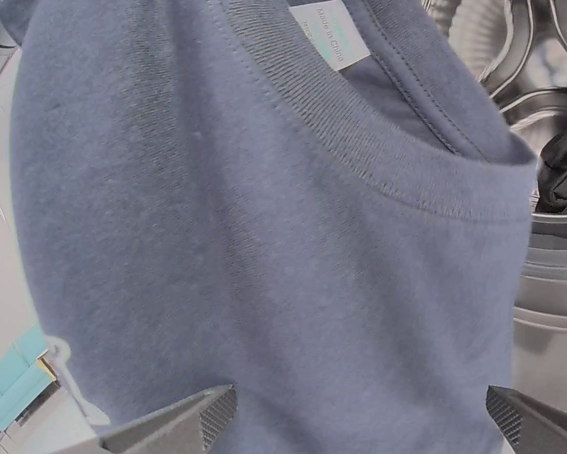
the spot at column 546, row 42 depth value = 223 mm.
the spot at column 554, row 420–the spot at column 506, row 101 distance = 484 mm.
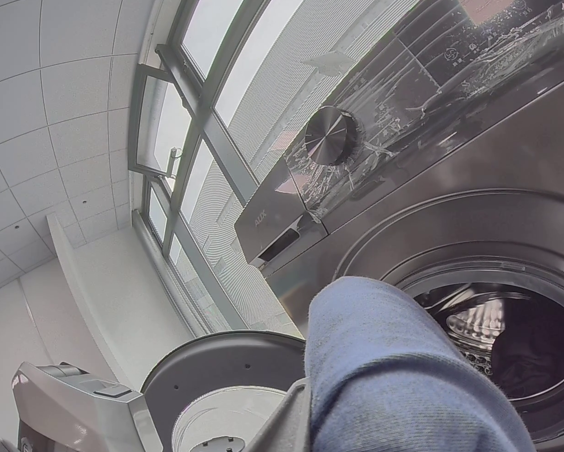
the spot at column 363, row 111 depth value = 203 mm.
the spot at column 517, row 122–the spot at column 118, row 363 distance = 3509 mm.
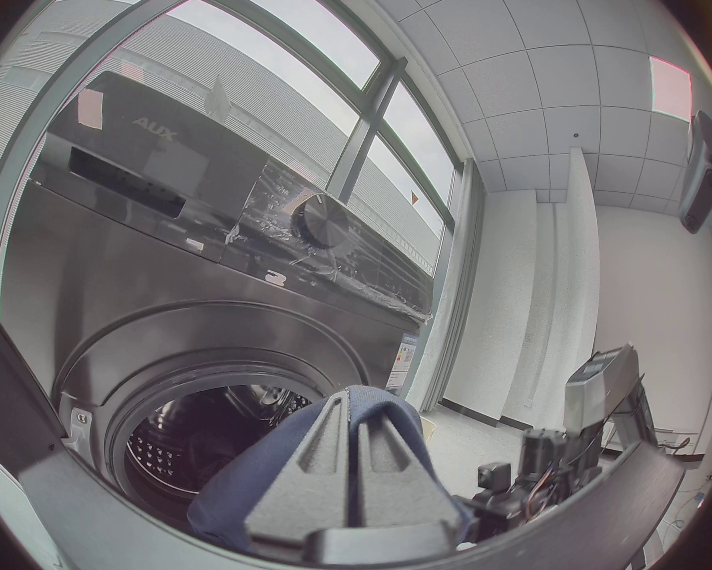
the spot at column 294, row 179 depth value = 198 mm.
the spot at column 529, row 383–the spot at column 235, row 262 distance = 2763 mm.
